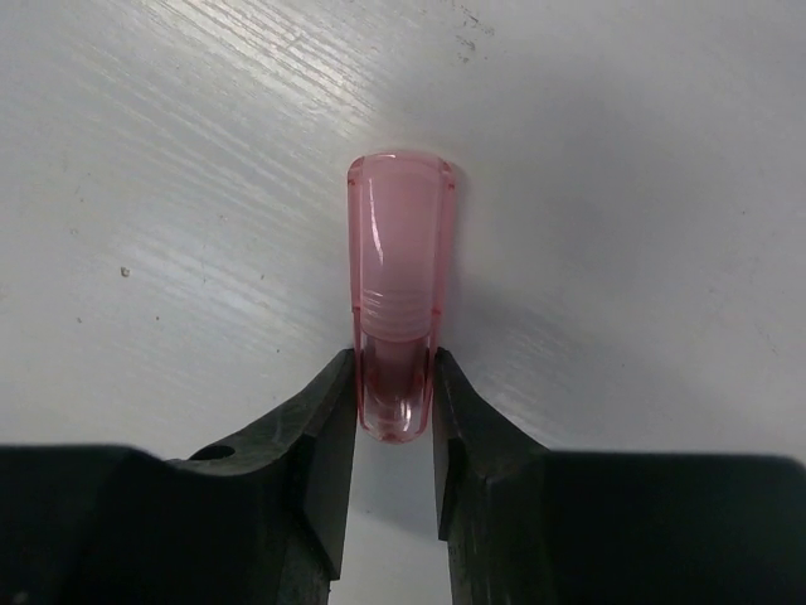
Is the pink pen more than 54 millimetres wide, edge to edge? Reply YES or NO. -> NO
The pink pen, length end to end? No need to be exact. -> That's around 84 millimetres.
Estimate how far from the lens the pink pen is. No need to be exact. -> Looks like 123 millimetres.
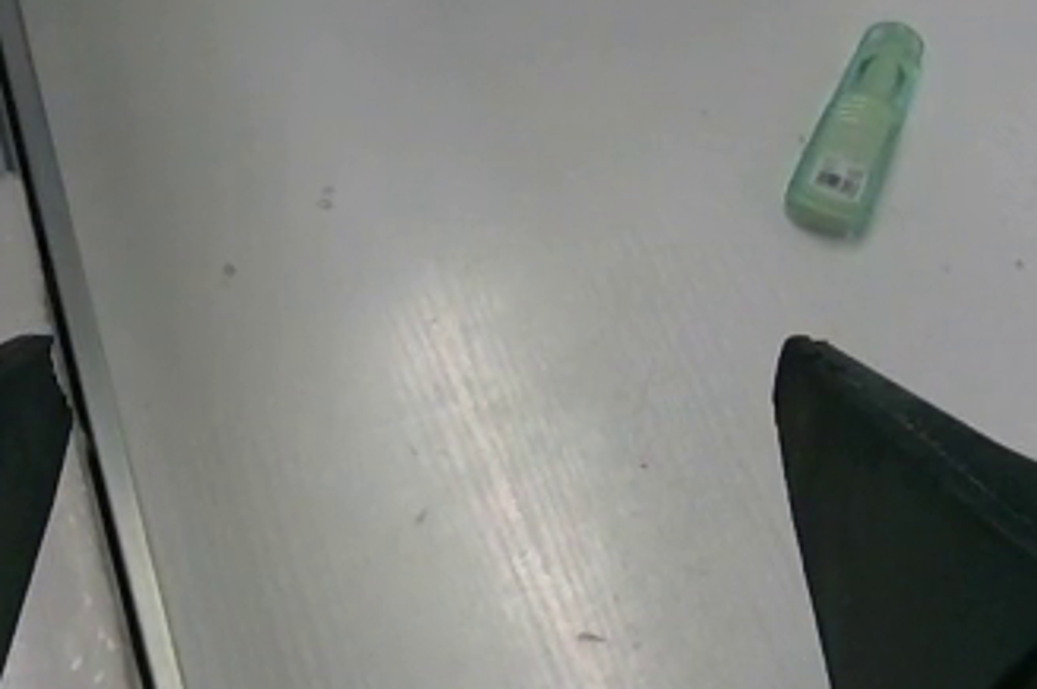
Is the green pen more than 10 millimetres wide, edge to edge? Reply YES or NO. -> YES
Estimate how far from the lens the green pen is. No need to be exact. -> Looks like 391 millimetres.
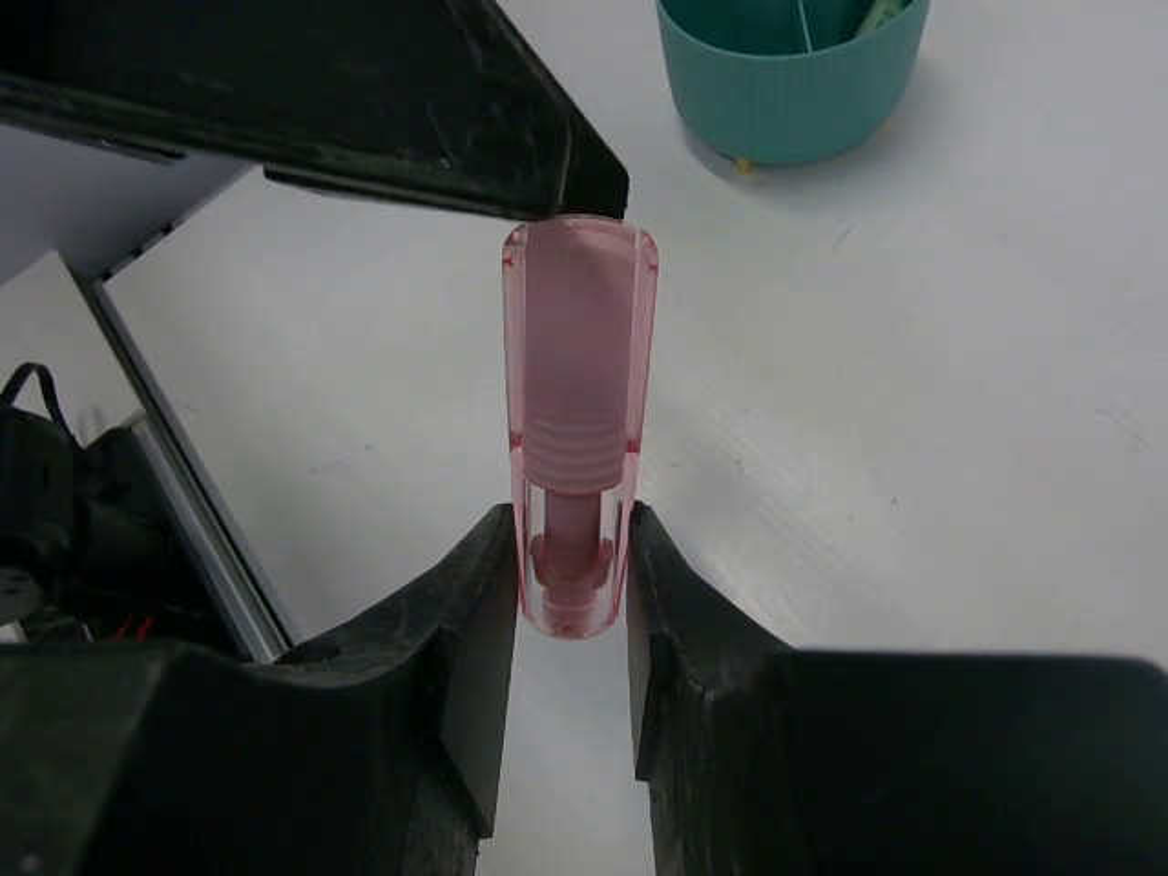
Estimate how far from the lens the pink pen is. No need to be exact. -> Looks like 118 millimetres.
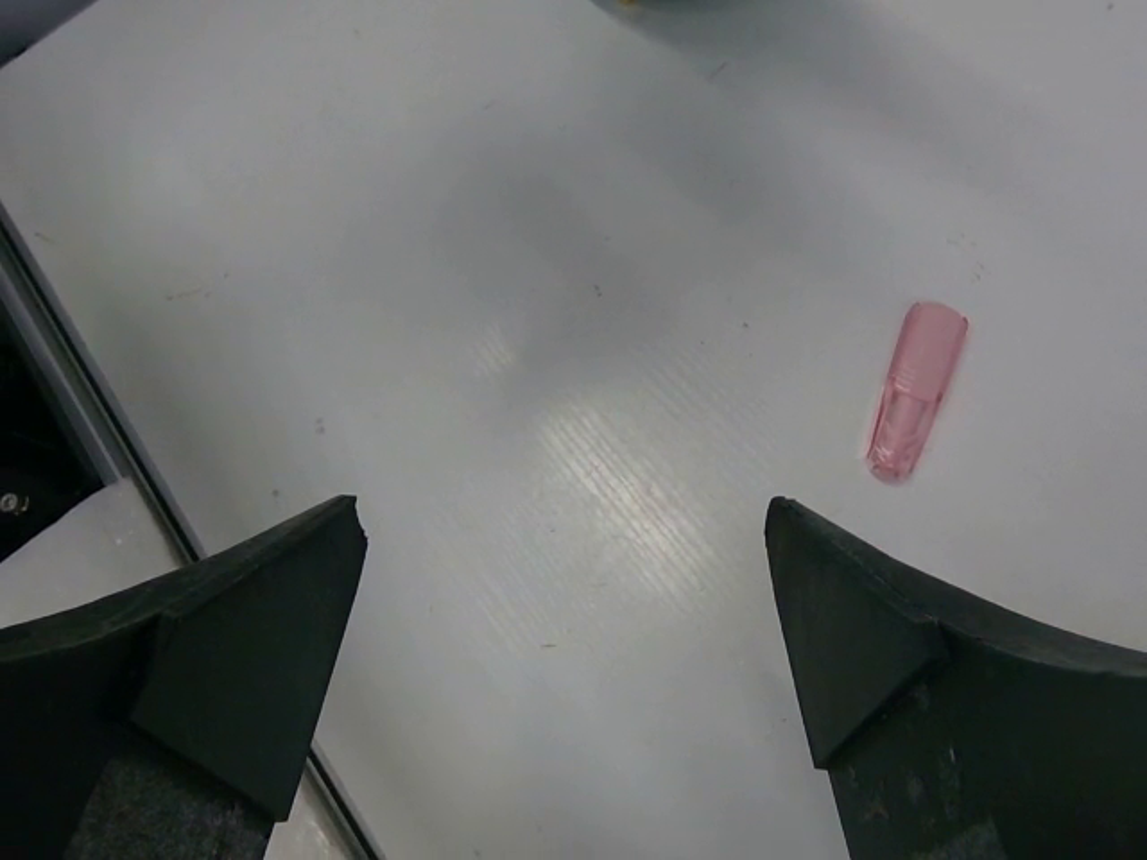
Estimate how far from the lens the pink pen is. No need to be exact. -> Looks like 321 millimetres.
